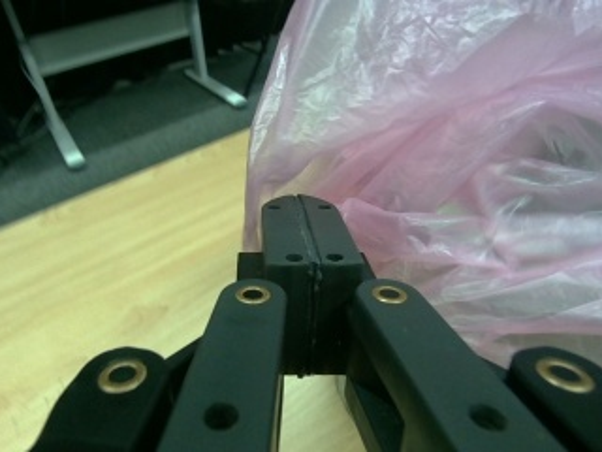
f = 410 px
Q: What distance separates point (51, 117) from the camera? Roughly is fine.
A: 1.6m
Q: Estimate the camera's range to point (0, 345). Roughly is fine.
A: 0.3m
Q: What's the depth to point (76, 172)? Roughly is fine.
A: 1.5m
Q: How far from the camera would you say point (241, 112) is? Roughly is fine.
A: 1.8m
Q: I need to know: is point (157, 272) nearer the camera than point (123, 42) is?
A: yep
